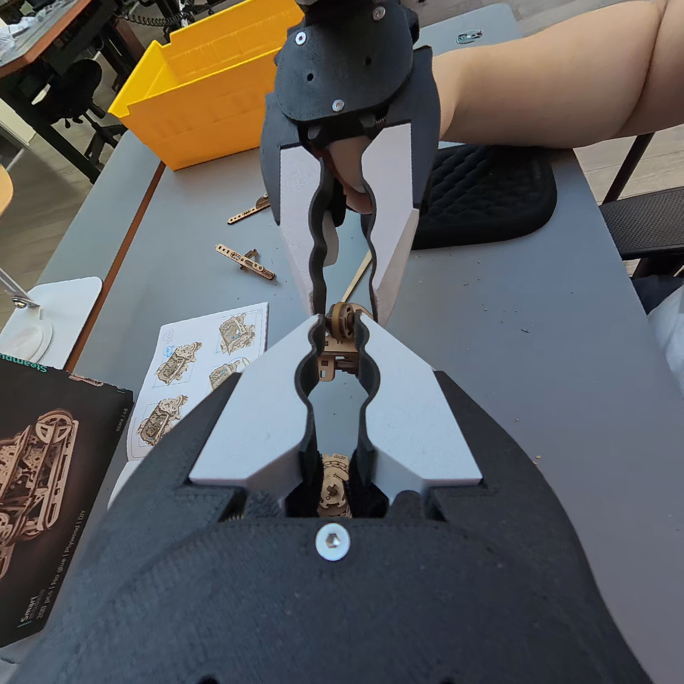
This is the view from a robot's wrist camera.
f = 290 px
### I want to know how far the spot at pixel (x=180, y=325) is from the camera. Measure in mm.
About 338 millimetres.

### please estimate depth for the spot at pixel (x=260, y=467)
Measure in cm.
About 6.6 centimetres.

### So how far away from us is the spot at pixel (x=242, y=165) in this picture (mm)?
About 447 millimetres.

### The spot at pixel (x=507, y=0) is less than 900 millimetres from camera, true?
Nope.

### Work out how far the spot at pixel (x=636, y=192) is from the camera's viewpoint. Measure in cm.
About 103.6 centimetres.

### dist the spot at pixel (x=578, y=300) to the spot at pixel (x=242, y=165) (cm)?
About 47.4 centimetres.

